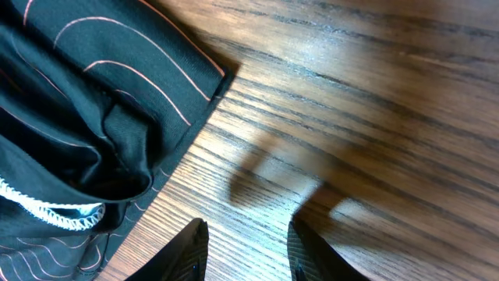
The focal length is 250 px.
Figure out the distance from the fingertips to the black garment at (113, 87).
Straight-line range from the fingertips to the black garment at (113, 87): 7.2 centimeters.
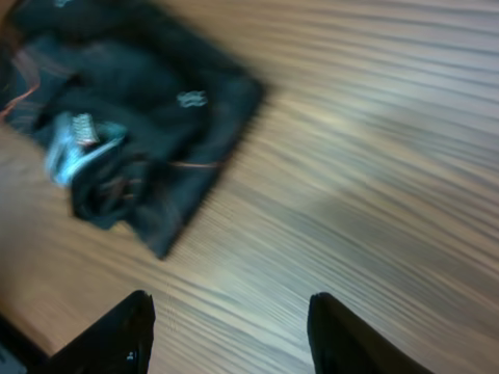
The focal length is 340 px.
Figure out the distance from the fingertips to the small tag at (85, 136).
Straight-line range from the fingertips to the small tag at (85, 136): 21.0 centimeters.
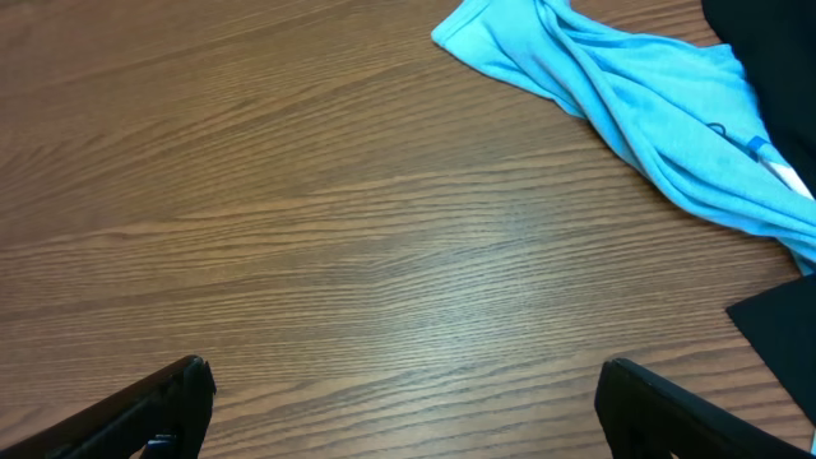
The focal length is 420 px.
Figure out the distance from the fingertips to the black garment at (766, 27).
Straight-line range from the fingertips to the black garment at (766, 27): 41.7 centimeters.
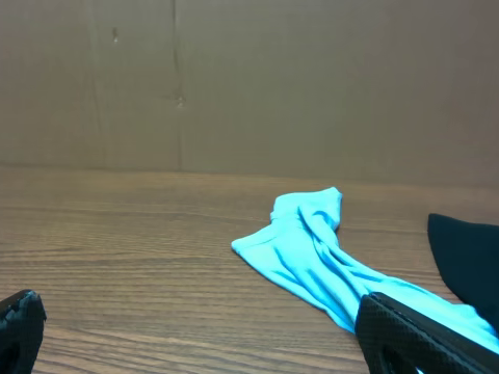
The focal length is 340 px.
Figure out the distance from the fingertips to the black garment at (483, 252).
Straight-line range from the fingertips to the black garment at (483, 252): 44.9 centimeters.
